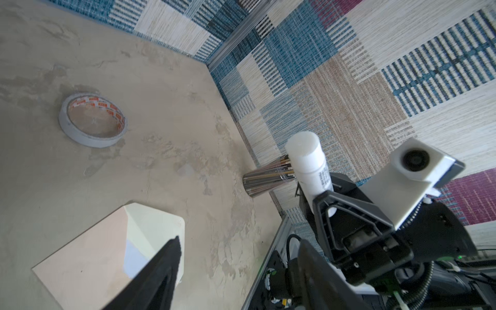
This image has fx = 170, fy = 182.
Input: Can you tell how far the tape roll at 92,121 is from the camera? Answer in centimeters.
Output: It's roughly 31 cm from the lens.
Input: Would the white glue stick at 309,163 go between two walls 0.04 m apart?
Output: Yes.
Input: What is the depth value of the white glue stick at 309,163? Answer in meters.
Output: Maybe 0.12 m.
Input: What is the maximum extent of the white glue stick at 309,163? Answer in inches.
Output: It's about 2 in long.
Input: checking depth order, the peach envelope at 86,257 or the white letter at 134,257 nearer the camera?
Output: Should be the peach envelope.
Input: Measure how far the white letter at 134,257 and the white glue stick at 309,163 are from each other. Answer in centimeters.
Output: The distance is about 30 cm.
